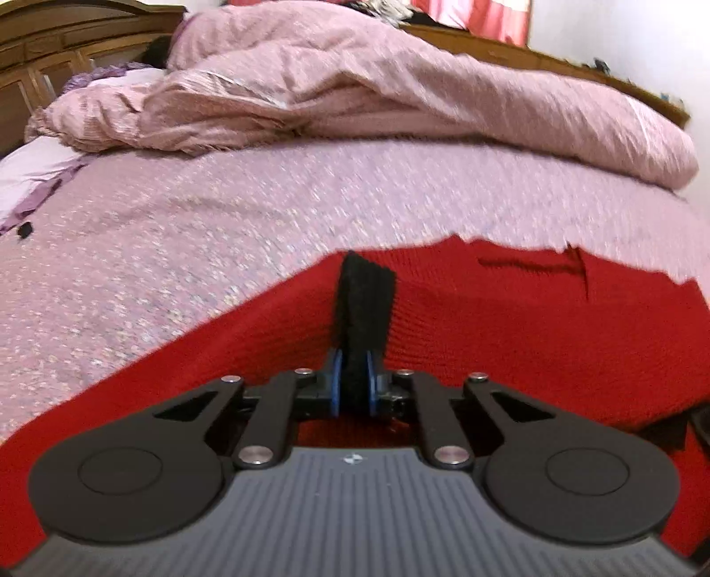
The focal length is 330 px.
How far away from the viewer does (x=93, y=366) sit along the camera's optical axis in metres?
0.177

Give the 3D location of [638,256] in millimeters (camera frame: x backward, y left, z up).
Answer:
(-314, -370, 30)

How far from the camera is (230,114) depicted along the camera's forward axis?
485 mm

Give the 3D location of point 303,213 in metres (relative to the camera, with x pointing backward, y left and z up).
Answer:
(-0.345, 0.055, 0.070)

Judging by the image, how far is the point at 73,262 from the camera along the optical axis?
265mm

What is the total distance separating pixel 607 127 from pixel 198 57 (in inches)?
45.84

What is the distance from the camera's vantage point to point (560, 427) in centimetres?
6.2

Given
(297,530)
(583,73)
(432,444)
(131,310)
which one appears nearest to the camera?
(297,530)

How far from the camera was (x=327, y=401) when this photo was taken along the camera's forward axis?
93mm

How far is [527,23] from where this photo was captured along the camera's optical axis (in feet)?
5.640

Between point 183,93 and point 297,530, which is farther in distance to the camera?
point 183,93

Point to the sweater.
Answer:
(488, 337)

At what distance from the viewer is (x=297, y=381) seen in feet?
0.319

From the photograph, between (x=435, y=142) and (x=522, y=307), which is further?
(x=435, y=142)

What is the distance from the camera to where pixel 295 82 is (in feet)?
1.584

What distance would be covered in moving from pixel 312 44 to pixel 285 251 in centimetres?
80.4

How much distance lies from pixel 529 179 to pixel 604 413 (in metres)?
0.412

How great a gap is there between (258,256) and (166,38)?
4.864 feet
